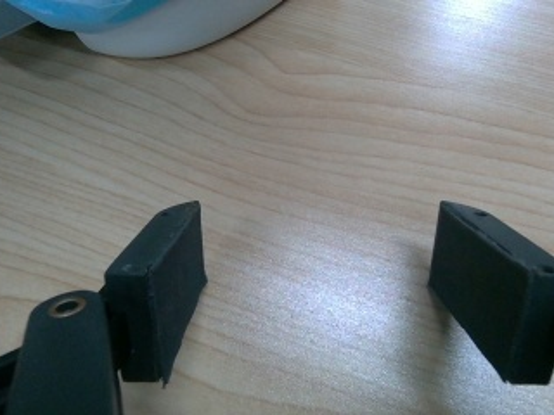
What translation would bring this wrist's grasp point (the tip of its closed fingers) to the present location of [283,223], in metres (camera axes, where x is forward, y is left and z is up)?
(0.003, 0.009, 0.001)

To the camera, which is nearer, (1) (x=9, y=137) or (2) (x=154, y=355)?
(2) (x=154, y=355)

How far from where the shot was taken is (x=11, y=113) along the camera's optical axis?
0.462ft

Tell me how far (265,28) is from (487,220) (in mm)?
126

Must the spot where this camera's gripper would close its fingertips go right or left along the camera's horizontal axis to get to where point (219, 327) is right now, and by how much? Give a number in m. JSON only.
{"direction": "left", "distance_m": 0.027}

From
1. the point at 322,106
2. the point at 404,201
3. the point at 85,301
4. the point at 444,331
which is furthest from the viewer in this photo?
the point at 322,106

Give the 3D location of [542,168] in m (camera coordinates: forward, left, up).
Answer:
(0.123, -0.089, 0.013)

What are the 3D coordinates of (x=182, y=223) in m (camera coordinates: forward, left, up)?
(0.082, 0.020, -0.004)

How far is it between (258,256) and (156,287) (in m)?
0.047

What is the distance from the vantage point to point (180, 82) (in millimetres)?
147

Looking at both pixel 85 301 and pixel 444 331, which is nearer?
pixel 85 301

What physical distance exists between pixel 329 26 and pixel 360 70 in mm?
30

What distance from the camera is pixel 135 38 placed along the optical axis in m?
0.138

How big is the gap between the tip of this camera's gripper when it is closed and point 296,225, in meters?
0.006

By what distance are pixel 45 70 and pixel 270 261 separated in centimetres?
12.4

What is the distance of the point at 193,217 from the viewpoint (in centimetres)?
8.6

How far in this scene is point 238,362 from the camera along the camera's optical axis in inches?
3.77

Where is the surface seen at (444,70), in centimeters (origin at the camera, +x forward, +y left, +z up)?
(14.7, -6.6, 5.5)

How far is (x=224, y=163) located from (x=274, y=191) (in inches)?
0.80

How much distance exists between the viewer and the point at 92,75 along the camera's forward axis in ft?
0.493

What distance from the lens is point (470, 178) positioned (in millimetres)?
122

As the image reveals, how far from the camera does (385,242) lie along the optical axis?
0.111m

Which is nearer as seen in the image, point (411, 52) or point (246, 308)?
point (246, 308)

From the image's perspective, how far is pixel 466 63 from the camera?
149mm

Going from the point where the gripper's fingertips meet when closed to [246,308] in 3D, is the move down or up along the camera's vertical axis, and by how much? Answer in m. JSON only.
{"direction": "down", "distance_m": 0.021}

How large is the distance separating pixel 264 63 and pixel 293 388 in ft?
0.390

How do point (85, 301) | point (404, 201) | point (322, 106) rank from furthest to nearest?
point (322, 106) > point (404, 201) > point (85, 301)
